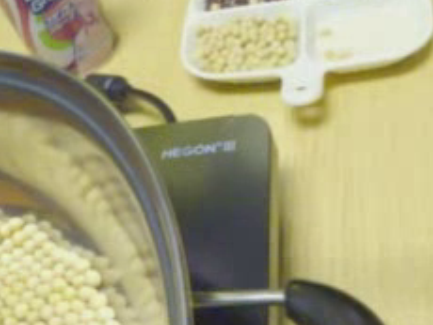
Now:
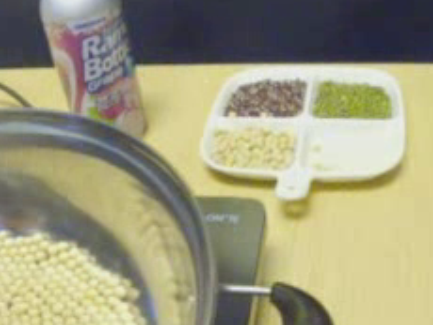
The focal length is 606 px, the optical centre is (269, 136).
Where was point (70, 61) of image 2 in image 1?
out of view
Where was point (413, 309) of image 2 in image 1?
out of view
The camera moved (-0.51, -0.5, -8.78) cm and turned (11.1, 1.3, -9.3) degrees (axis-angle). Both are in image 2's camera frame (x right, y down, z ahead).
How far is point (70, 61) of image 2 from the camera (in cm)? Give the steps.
In image 1: out of view, so can't triangulate
Depth by eye ≈ 44.1 cm
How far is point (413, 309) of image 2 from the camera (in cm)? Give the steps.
In image 1: out of view, so can't triangulate
Depth by eye ≈ 31.5 cm
